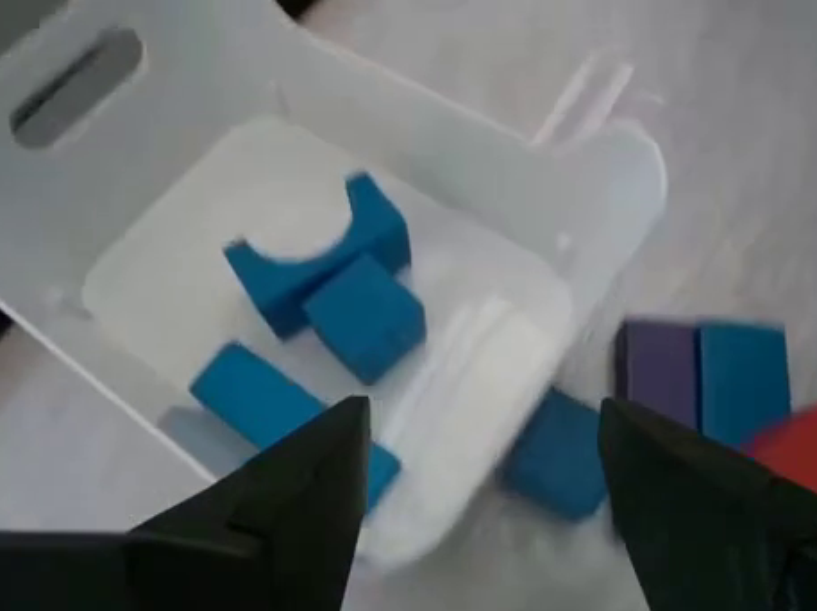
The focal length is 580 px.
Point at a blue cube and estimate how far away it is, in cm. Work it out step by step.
Location: (365, 311)
Edge pixels: (333, 278), (402, 356)
Span in pixels = sqrt((402 - 333)^2 + (356 - 278)^2) = 104 px
Real span: about 3.6 cm
Distance from the camera = focal length * real span / span in pixels = 580 * 3.6 / 104 = 20.1 cm
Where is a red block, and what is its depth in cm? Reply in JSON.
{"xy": [814, 452], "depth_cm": 15.8}
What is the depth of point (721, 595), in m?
0.069
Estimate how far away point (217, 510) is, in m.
0.065
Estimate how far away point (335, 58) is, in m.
0.220
